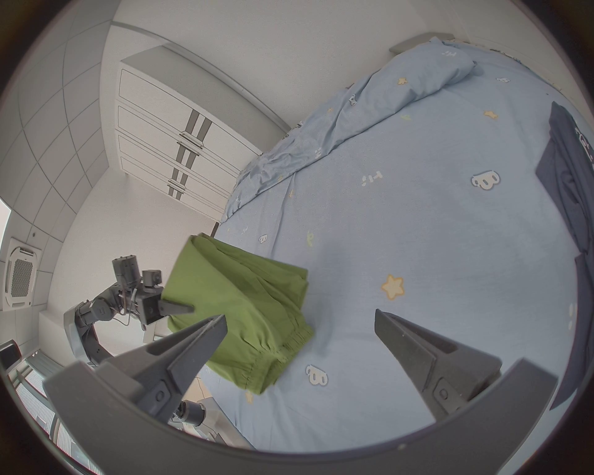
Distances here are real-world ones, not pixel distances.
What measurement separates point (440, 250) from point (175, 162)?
2015mm

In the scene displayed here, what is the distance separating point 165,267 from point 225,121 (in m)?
2.350

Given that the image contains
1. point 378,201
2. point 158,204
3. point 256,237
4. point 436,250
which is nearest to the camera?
point 436,250

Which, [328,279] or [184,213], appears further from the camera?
[184,213]

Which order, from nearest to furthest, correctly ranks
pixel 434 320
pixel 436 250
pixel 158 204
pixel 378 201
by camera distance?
pixel 434 320 → pixel 436 250 → pixel 378 201 → pixel 158 204

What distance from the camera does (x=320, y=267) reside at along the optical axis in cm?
33.1

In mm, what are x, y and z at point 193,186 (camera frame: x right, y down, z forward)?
(-1216, -612, 1649)

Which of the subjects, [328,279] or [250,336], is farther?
[328,279]

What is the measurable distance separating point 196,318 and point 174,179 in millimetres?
2017

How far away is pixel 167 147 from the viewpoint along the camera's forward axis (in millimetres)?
1141

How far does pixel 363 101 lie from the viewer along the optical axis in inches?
15.71

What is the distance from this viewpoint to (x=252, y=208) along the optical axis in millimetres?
813

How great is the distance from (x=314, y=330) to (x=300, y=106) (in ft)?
5.466

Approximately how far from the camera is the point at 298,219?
0.467 metres

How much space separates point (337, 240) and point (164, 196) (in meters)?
2.661

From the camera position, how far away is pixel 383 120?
381mm

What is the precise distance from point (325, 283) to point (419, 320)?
0.576 ft

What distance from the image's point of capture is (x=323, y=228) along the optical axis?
0.376 meters

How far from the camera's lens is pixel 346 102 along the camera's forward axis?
446mm

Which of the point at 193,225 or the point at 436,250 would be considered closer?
the point at 436,250

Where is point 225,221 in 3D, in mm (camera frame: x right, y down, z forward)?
(-541, -131, 1166)

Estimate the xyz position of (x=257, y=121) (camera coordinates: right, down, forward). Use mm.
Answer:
(-342, -1040, 1211)

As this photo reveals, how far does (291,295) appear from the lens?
0.275m
